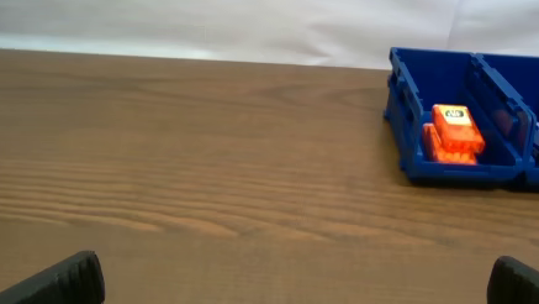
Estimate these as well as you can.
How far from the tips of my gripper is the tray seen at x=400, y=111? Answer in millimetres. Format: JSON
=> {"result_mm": 351}
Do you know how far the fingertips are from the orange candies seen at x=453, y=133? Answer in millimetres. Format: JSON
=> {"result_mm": 335}
